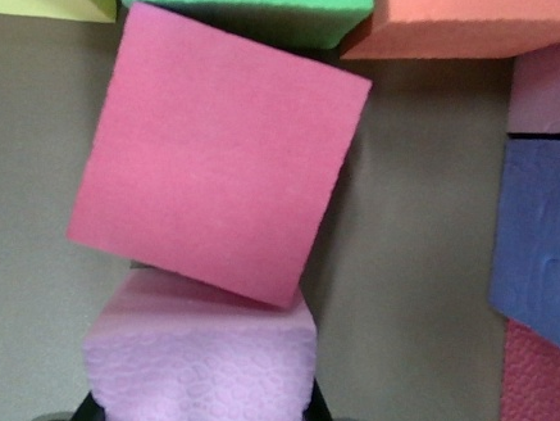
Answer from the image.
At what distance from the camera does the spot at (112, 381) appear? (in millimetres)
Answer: The camera is 120 millimetres from the spot at (112, 381).
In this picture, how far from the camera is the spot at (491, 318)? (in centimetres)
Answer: The camera is 19.3 centimetres from the spot at (491, 318).
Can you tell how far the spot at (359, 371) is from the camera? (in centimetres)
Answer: Its depth is about 19.2 centimetres.
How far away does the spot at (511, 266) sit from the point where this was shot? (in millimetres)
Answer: It's 177 millimetres away.
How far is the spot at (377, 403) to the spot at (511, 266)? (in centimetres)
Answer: About 7.2 centimetres, straight-line.
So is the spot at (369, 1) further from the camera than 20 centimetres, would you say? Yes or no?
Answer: no
